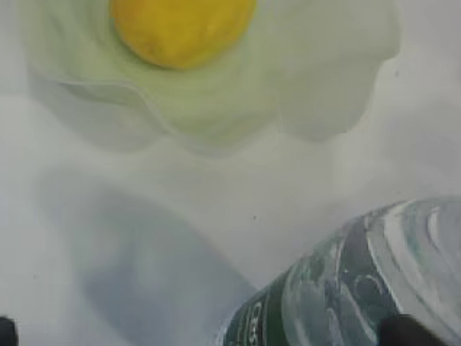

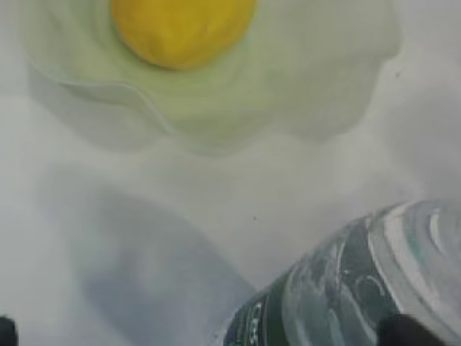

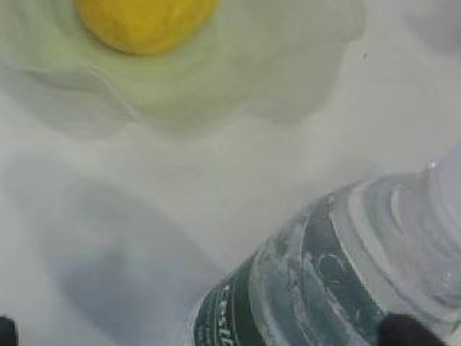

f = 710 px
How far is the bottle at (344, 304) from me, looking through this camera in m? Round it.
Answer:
0.21 m.
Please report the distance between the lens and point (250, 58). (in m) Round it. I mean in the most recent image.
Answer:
0.40 m.
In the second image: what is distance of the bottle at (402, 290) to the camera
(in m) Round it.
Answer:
0.20 m.
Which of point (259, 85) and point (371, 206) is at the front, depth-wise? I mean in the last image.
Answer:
Point (371, 206).
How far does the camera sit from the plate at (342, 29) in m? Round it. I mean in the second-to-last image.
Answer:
0.40 m.
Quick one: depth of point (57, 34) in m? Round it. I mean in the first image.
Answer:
0.36 m.
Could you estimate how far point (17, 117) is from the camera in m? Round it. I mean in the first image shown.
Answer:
0.33 m.
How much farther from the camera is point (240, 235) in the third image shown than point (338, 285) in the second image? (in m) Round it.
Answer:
0.13 m.
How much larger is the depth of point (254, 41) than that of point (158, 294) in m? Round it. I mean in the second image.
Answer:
0.09 m.
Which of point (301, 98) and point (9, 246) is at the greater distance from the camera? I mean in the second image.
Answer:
Point (301, 98).
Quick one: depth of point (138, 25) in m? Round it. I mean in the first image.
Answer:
0.34 m.
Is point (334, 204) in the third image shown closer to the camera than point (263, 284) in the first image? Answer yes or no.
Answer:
Yes.
